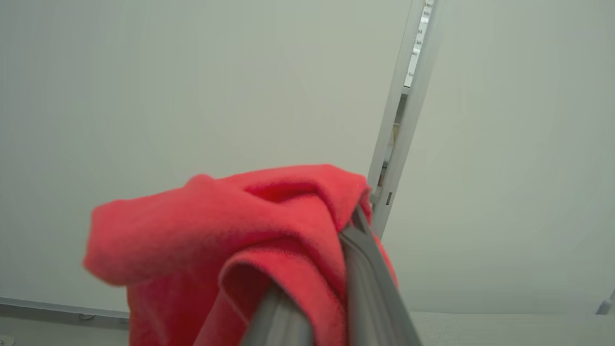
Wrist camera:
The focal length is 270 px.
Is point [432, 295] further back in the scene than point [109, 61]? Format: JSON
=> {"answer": true}
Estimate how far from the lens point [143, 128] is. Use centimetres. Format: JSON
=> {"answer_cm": 57.4}
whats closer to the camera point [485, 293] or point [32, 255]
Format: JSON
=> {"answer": "point [32, 255]"}
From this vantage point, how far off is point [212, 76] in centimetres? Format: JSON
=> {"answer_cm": 55.9}
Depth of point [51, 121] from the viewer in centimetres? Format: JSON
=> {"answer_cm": 55.0}
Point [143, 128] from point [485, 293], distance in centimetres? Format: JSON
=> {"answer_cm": 101.6}
